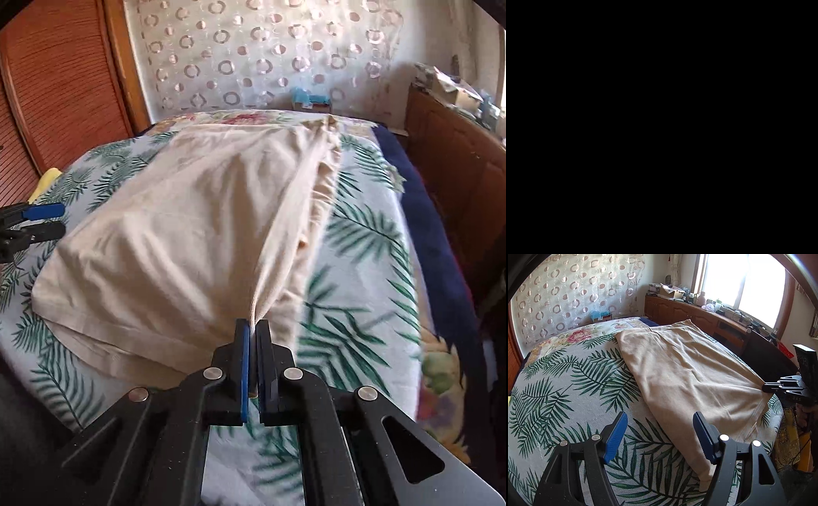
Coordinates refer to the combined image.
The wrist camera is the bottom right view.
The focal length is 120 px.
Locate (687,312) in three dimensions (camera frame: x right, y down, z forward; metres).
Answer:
(0.352, -0.918, 1.306)

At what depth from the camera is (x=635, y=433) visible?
141 millimetres

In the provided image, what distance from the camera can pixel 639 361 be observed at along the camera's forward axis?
21.4 cm

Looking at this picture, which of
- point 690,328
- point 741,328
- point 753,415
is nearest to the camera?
point 753,415

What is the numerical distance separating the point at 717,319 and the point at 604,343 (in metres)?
1.240

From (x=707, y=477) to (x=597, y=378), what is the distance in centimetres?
21.9

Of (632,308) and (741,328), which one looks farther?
(632,308)

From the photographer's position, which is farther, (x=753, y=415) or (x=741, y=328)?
(x=741, y=328)

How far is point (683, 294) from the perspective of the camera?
143.2 cm

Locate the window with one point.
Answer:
[746, 283]

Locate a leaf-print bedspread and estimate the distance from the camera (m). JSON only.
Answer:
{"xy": [566, 378], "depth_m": 0.182}

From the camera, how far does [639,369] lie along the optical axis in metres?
0.201

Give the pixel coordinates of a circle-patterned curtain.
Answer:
[572, 292]

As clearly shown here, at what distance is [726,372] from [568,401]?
295 mm

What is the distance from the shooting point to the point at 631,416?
157 mm

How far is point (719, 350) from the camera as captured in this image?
26.4 cm

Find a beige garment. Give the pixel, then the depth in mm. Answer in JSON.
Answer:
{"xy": [688, 378], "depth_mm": 184}

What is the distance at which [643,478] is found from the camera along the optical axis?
103mm

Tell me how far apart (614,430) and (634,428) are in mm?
66

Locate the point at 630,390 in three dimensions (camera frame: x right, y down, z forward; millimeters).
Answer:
(-47, 9, 186)

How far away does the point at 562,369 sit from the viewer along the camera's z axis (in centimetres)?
19.4

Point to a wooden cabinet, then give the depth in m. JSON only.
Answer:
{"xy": [682, 310], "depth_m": 1.347}
